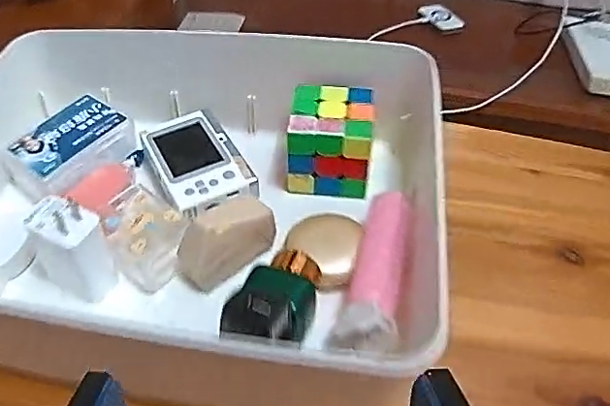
Question: The colour cube @ <334, 118> and the pink roller brush @ <366, 324>: distance? Round it.
Answer: 5 in

Question: Measure the width of the colour cube from the image.
(1) 2 in
(2) 1 in
Answer: 1

